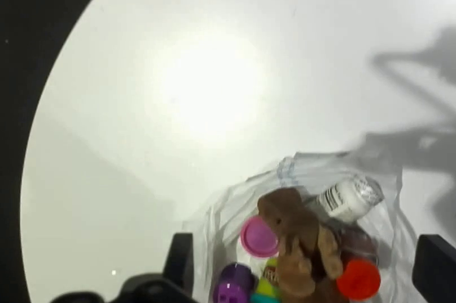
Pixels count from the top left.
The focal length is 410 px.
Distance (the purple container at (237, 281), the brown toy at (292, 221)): 117 mm
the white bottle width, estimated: 61 mm
